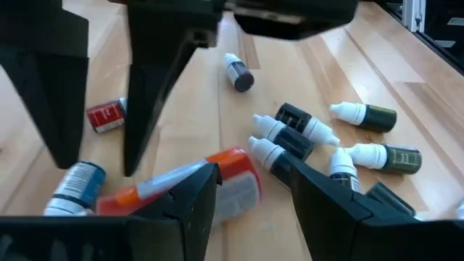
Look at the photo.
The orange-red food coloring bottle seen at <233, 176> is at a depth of twelve centimetres.
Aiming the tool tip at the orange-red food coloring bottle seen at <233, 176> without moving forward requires one centimetre left and one centimetre down.
